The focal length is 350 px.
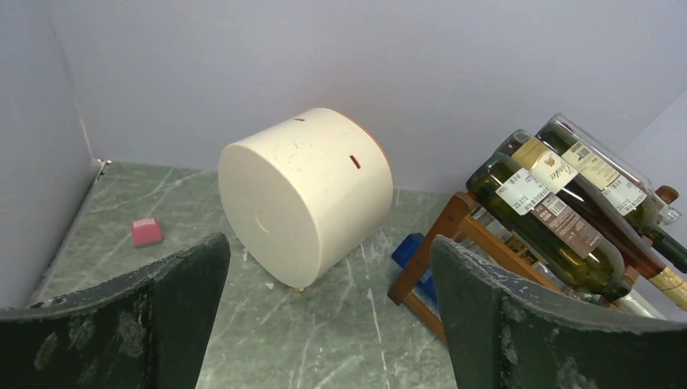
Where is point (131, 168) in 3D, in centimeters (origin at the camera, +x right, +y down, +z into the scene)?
(-42.3, -5.6, 69.6)

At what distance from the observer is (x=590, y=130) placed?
2.611ft

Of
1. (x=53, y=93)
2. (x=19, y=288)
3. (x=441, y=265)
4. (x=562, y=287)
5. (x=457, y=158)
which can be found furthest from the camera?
(x=457, y=158)

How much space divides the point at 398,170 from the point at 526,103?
11.83 inches

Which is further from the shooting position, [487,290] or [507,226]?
[507,226]

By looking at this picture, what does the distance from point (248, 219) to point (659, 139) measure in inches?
35.89

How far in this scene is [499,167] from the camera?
0.45 metres

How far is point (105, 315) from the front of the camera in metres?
0.07

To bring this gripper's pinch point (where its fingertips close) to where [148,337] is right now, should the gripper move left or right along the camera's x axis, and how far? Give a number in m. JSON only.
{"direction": "left", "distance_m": 0.042}

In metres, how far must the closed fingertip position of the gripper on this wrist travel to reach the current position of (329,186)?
0.31

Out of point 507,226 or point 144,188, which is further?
point 144,188

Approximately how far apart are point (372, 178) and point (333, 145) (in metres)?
0.07

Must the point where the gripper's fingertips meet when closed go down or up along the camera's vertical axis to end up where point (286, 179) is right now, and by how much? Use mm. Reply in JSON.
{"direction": "up", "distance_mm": 39}

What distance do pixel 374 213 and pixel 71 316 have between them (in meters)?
0.48

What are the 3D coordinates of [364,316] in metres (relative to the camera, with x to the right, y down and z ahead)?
(0.039, 0.205, 0.599)

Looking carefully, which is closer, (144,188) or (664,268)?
(664,268)

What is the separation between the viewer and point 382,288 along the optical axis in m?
0.65

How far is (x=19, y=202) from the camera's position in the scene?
47.5 centimetres

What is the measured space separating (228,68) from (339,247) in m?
0.37

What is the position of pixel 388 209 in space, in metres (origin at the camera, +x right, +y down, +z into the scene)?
(0.074, 0.021, 0.565)

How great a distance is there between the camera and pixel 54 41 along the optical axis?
0.53m

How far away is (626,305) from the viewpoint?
1.338 feet

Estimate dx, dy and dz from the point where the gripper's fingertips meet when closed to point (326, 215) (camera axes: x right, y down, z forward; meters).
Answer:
(-0.015, 0.007, 0.297)

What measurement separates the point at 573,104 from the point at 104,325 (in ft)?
2.91

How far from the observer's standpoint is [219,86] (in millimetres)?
624

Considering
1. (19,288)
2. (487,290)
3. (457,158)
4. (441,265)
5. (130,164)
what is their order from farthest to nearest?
(457,158)
(130,164)
(19,288)
(441,265)
(487,290)

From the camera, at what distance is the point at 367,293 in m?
0.63
